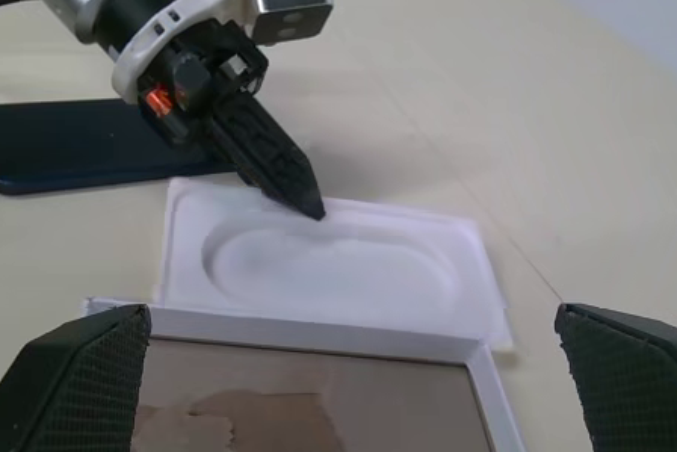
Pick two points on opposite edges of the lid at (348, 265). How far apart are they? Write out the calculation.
Actual size: about 17.7 cm
Edge pixels: (165, 241), (496, 285)
Size in the image = sqrt((496 - 165)^2 + (285 - 241)^2) = 334 px
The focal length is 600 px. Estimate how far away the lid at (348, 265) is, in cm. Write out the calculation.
Depth = focal length * actual size / size in the image = 600 * 17.7 / 334 = 31.8 cm
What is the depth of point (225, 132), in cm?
30.9
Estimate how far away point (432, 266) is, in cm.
32.6
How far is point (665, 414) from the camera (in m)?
0.072
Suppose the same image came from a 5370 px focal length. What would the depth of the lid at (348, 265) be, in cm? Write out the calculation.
Depth = focal length * actual size / size in the image = 5370 * 17.7 / 334 = 284.6 cm
